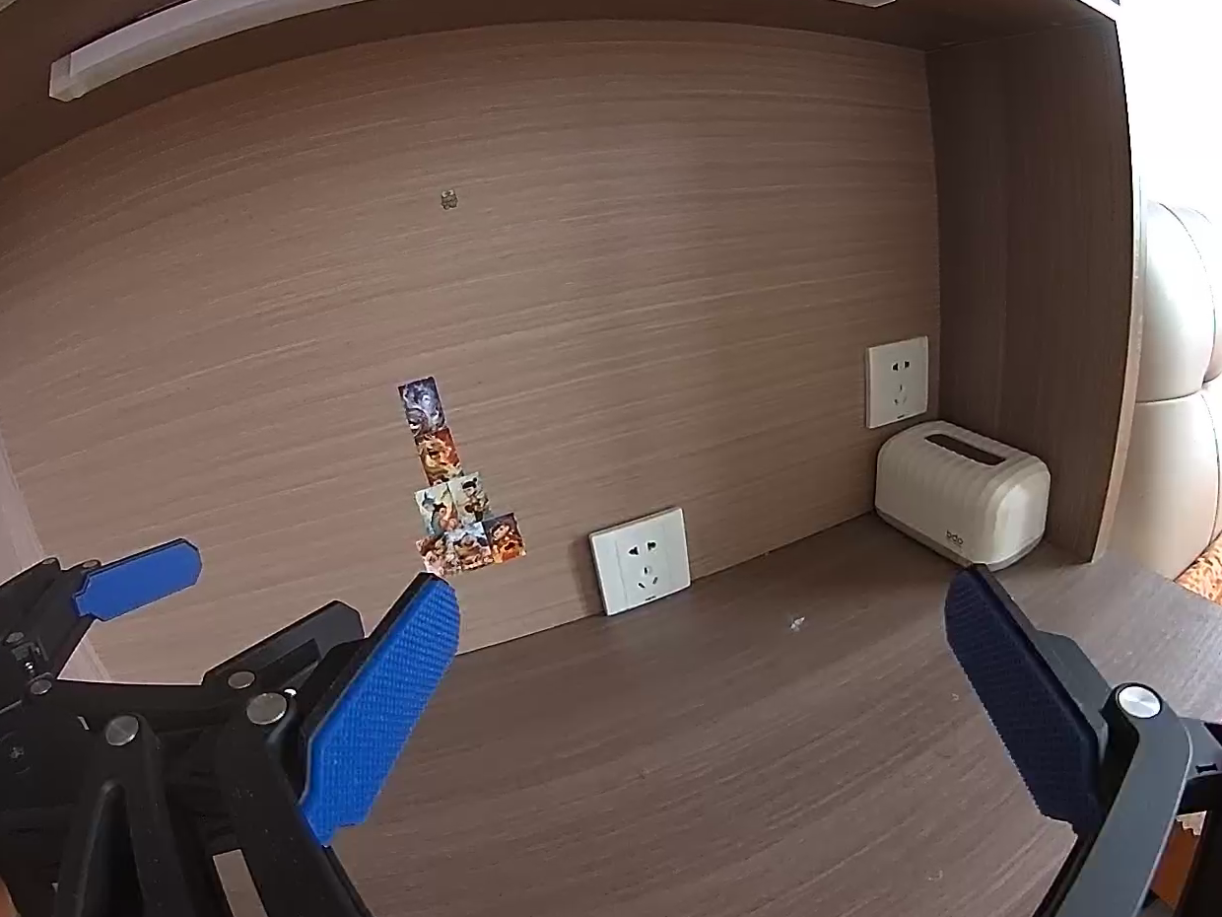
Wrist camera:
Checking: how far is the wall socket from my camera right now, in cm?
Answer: Roughly 51.5 centimetres.
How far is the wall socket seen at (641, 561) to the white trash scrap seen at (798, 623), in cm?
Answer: Roughly 14.6 centimetres.
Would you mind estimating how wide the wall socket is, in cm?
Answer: Roughly 8.8 centimetres.
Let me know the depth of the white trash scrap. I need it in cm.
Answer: Roughly 48.3 centimetres.
